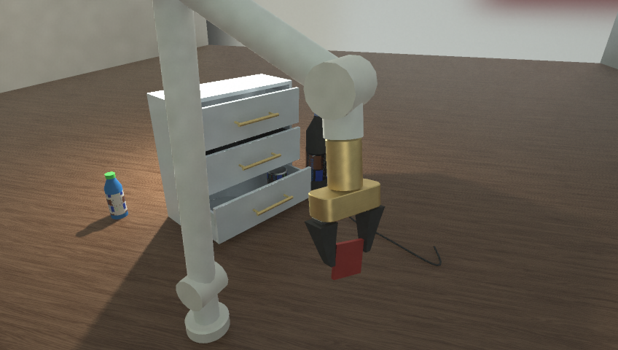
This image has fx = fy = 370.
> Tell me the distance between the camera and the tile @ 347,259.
approx. 0.57 meters
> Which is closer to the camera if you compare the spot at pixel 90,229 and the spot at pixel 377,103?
the spot at pixel 90,229
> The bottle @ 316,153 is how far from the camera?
approx. 1.40 meters
